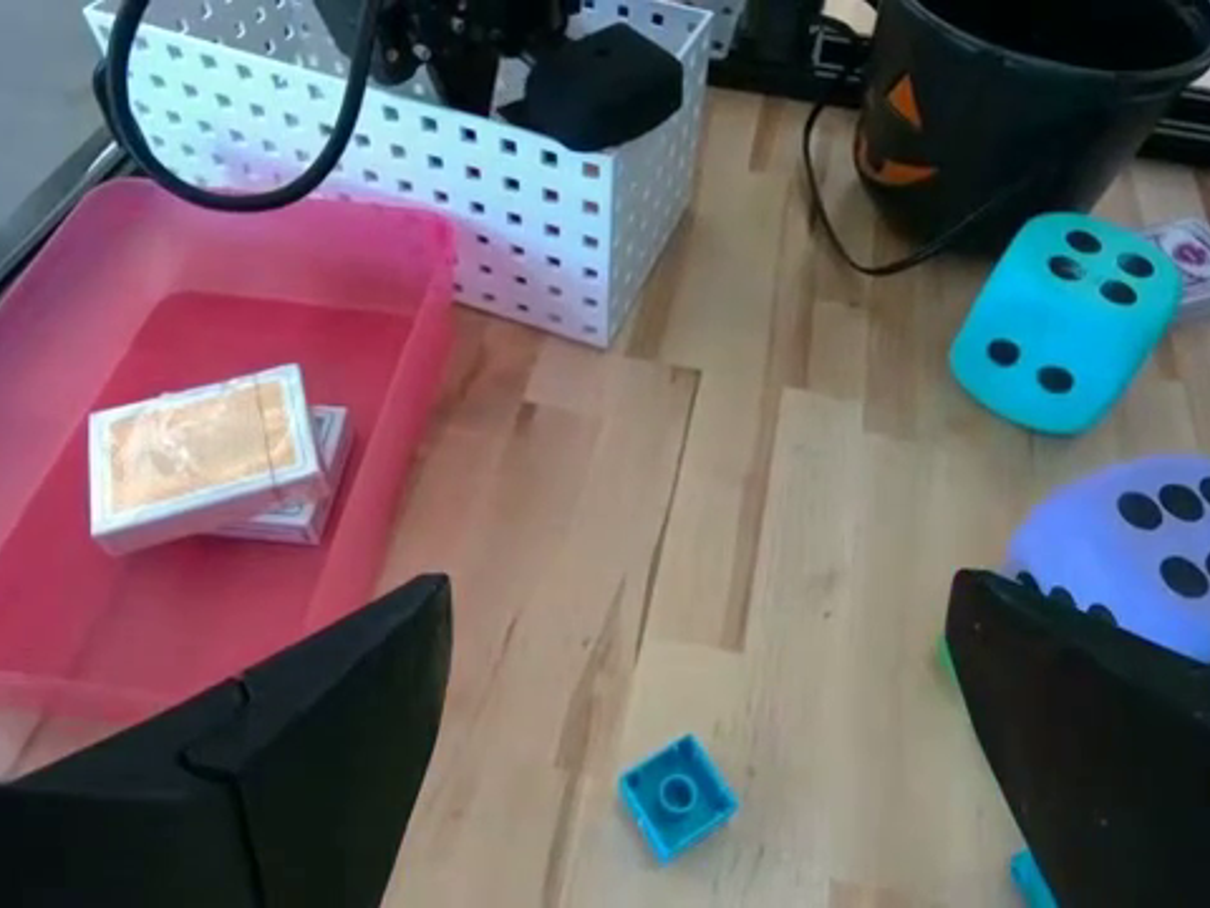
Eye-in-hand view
Query: How much jaw opening does the teal die at pixel x=1072, y=311 require?
A. 12.9cm
B. 3.1cm
C. 8.0cm
D. 4.9cm
Result: C
Query: If I drew a straight line from the teal die at pixel x=1072, y=311 to the pink tray at pixel x=170, y=298, how long would it be?
A. 46.7cm
B. 92.1cm
Result: A
Query: Which of the teal die at pixel x=1072, y=311 and the small blue brick at pixel x=681, y=798 is at the front, depth-wise?
A. the teal die
B. the small blue brick
Result: B
